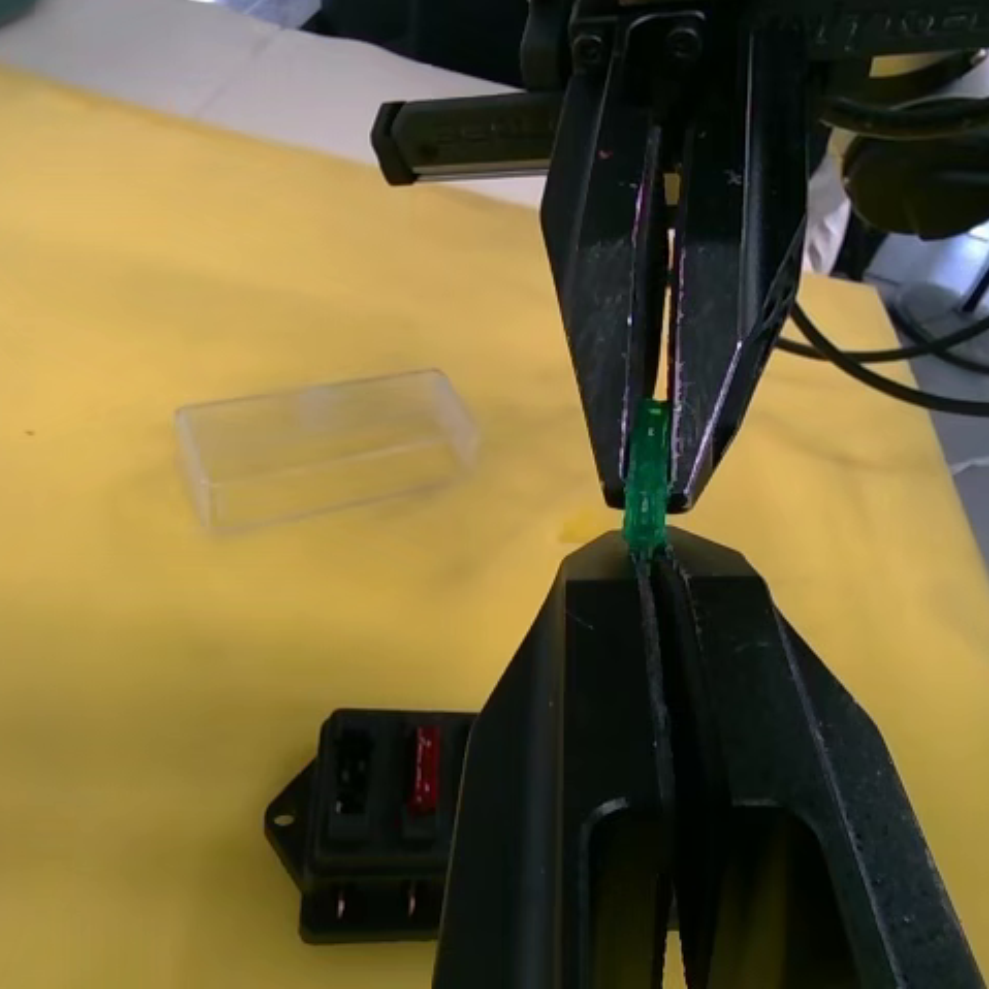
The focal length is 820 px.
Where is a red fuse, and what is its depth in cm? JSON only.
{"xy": [424, 802], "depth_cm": 17.5}
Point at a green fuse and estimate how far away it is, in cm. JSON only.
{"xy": [649, 457], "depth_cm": 9.1}
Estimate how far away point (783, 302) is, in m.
0.092
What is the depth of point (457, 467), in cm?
29.6
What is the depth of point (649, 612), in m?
0.074
